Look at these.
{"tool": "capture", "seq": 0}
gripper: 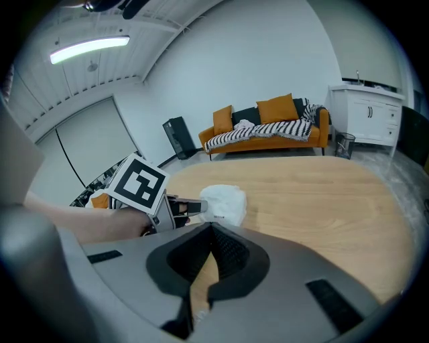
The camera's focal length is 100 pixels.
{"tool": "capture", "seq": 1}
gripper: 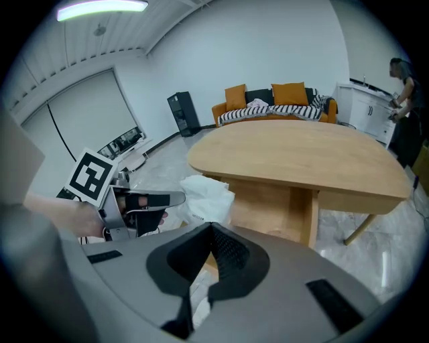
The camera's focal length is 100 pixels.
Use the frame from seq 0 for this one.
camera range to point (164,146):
2.9 m
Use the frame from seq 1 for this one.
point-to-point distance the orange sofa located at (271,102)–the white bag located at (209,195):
1.9 m
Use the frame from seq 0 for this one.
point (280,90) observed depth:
1.1 m
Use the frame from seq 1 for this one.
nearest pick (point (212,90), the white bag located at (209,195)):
the white bag located at (209,195)
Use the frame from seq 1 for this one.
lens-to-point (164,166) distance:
1.5 m
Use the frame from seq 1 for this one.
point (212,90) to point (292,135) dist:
2.1 m
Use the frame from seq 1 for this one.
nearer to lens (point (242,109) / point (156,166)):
point (242,109)
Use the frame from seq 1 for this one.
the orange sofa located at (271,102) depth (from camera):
1.3 m
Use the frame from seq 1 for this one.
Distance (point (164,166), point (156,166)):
0.2 m
